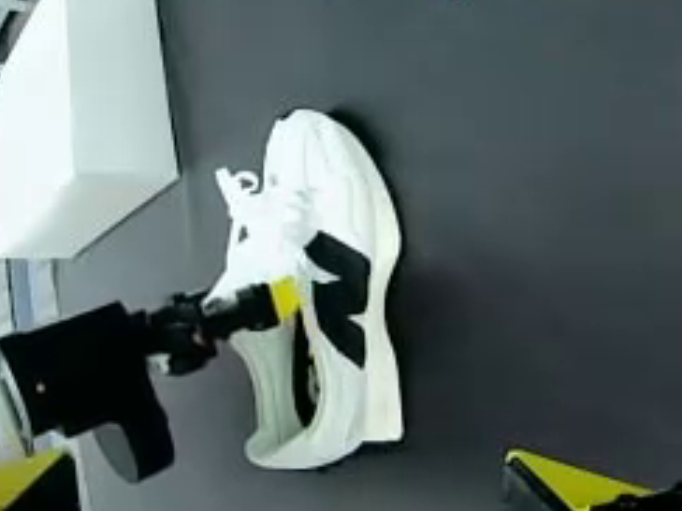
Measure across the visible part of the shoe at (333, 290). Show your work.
Actual span ~ 26.4 cm
Edge pixels: (324, 465), (343, 128)
Span in the image = sqrt((343 - 324)**2 + (465 - 128)**2) = 338 px
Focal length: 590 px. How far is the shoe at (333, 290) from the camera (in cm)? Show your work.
Depth = focal length * actual span / span in the image = 590 * 26.4 / 338 = 46.1 cm
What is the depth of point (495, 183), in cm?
39.9
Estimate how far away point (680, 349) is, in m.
0.30
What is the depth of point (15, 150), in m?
0.79
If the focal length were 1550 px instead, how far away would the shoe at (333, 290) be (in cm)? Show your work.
Depth = focal length * actual span / span in the image = 1550 * 26.4 / 338 = 121.1 cm
